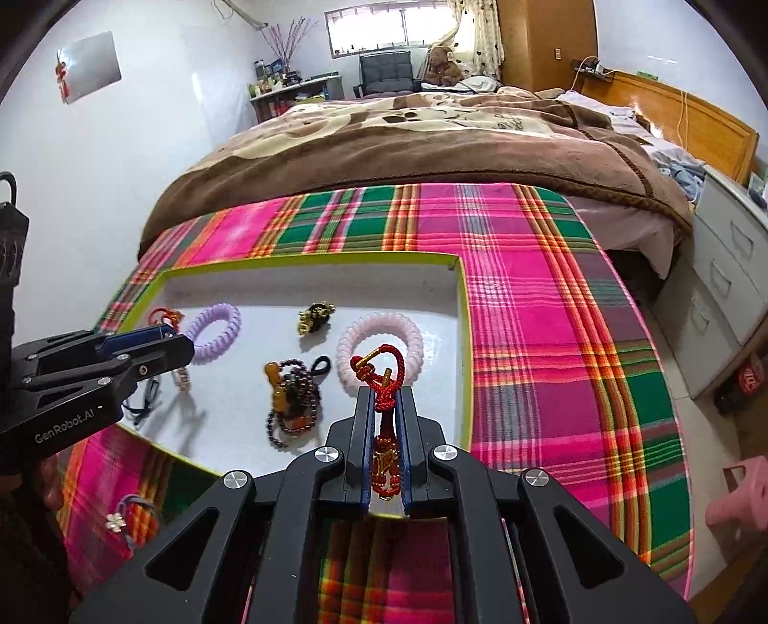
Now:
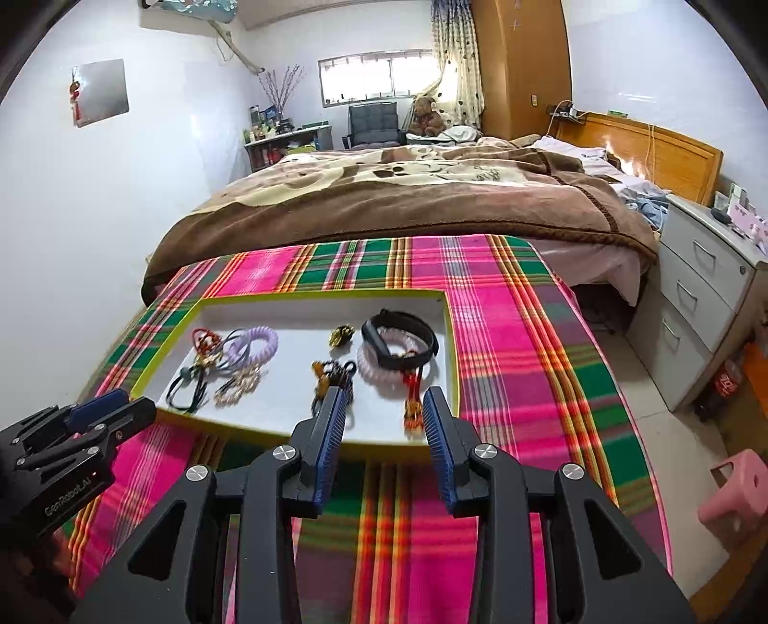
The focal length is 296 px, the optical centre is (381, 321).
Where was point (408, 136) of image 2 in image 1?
[423, 85]
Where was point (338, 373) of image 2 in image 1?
[297, 381]
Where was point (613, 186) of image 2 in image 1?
[645, 148]
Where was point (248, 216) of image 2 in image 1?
[245, 169]
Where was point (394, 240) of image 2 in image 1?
[398, 188]
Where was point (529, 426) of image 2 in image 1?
[564, 464]
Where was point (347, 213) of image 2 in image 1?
[352, 161]
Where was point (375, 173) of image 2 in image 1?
[385, 119]
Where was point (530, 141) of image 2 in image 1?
[554, 94]
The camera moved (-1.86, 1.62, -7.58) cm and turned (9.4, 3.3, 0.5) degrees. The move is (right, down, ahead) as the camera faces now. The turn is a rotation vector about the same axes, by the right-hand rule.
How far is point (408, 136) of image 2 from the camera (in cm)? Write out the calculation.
Match in image 1: (423, 85)
Lens distortion: too large to triangulate
Depth by eye ≈ 217.0 cm
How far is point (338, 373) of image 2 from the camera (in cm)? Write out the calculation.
Match in image 1: (297, 381)
Lens distortion: small
Corrected for the turn = (297, 381) rotated by (-9.4, -3.3, -0.5) degrees = (274, 436)
Shift in x = 274 - 338 = -64 px
Pixels from centre = 274 - 381 = -107 px
Depth = (focal length * move right - pixels from centre * move ahead) / shift = (296 * (-1.86) - (-107) * (-7.58)) / (-64) = (-550.56 - 811.06) / (-64) = -1361.62 / (-64) = 21.3 cm
